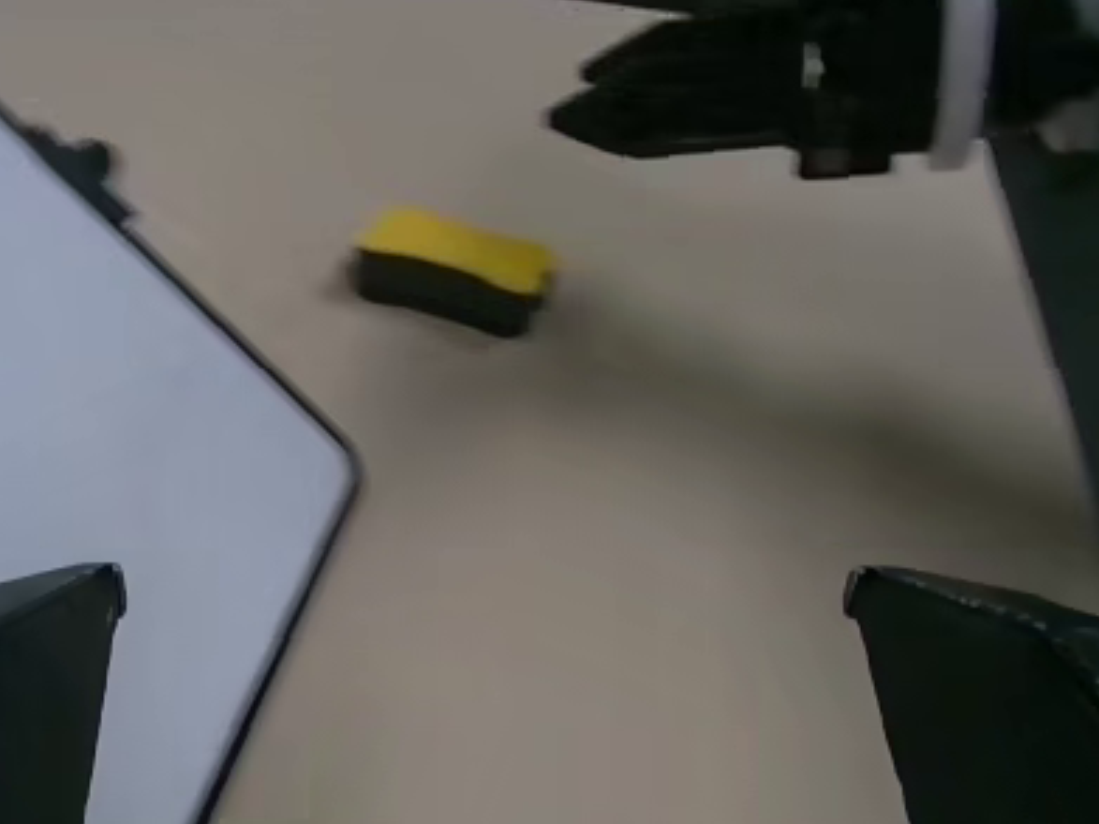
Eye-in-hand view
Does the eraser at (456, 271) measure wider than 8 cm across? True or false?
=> false
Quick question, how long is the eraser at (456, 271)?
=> around 6.8 cm
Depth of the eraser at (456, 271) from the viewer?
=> 37.7 cm.
